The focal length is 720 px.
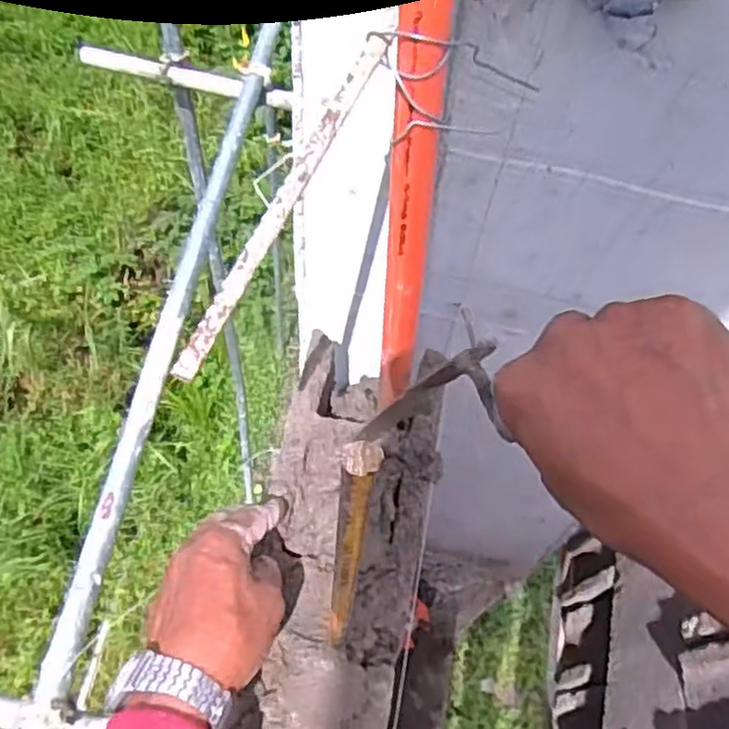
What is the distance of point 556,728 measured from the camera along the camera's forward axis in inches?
48.27

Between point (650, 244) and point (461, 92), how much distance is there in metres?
0.189

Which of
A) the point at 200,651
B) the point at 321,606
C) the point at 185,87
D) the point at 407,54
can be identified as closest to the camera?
the point at 407,54

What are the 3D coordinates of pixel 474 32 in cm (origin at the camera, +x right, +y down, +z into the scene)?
(6.4, -19.2, 41.6)

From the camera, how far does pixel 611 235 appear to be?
53.7 centimetres

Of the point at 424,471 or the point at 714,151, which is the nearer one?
the point at 714,151

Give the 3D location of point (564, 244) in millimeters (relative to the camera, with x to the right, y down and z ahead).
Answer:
(156, -94, 560)

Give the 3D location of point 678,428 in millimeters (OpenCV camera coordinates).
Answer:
(103, 21, 236)

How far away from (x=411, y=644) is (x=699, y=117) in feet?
3.651

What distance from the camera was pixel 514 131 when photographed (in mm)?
475

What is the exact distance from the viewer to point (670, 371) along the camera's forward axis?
0.250 metres

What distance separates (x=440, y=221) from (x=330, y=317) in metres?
0.203

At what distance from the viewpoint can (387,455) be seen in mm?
566

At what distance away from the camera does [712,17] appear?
15.04 inches

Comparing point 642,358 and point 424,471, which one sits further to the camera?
point 424,471

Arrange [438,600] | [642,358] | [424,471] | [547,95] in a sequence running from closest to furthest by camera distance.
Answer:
1. [642,358]
2. [547,95]
3. [424,471]
4. [438,600]

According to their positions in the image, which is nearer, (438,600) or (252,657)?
(252,657)

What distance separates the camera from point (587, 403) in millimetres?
255

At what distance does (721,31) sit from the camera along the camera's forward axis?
387 mm

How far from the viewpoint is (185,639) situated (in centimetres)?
39.3

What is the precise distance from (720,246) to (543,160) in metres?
0.149

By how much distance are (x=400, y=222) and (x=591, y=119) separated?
0.147 meters

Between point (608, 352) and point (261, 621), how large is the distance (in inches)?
10.05
